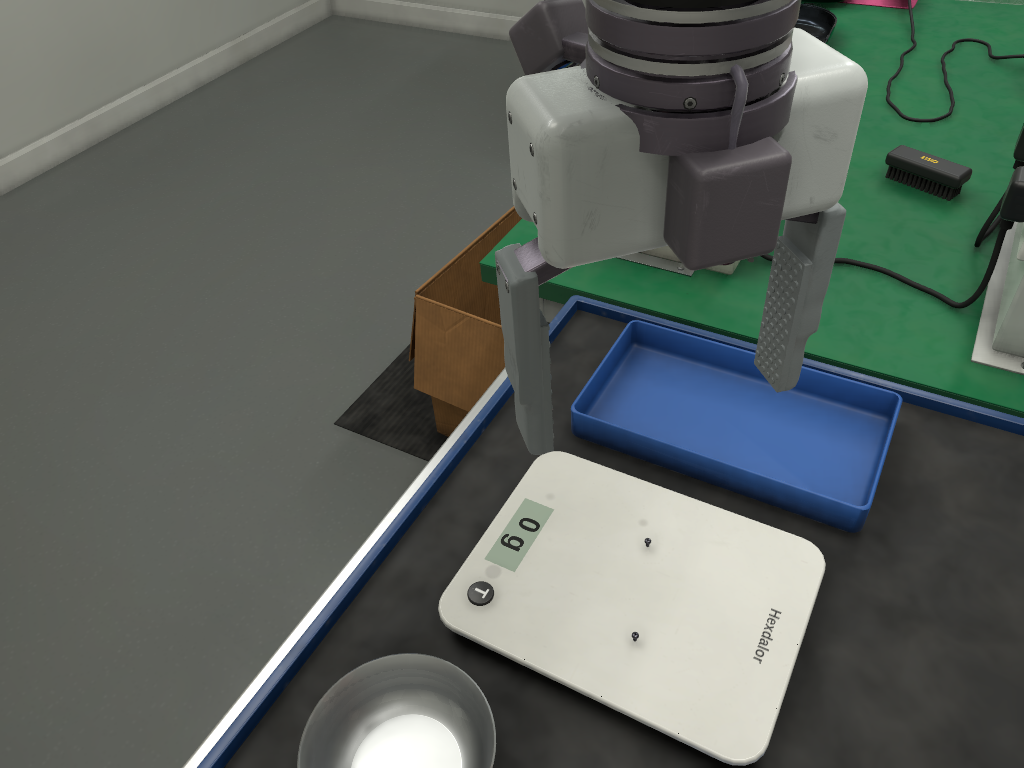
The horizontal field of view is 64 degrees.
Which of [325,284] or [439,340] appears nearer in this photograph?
[439,340]

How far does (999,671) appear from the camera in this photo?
1.662 feet

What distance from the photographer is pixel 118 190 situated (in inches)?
106.75

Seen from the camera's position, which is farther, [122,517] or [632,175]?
[122,517]

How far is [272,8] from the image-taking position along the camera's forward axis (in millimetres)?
3530

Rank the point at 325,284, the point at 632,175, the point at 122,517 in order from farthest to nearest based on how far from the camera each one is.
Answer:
the point at 325,284, the point at 122,517, the point at 632,175

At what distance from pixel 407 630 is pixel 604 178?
388mm

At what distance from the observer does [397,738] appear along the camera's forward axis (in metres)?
0.49

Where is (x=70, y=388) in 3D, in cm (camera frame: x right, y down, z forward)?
(-107.2, 1.1, 199.4)

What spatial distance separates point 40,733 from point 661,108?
153.7cm

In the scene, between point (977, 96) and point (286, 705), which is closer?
point (286, 705)

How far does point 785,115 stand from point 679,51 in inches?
1.80

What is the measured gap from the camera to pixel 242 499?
1.70 meters

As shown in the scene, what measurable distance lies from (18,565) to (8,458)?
327 mm

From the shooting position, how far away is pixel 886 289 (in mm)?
870

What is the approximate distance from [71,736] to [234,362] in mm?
928

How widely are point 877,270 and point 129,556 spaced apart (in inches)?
56.45

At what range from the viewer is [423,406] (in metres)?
1.87

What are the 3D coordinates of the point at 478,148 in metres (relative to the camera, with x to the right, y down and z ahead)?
(-0.113, -0.797, 2.778)

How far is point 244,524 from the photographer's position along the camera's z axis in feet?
5.43

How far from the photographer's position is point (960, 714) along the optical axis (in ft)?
1.60

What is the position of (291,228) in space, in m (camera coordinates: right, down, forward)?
(-0.664, -0.468, 2.474)

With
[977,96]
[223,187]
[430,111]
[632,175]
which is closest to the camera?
[632,175]
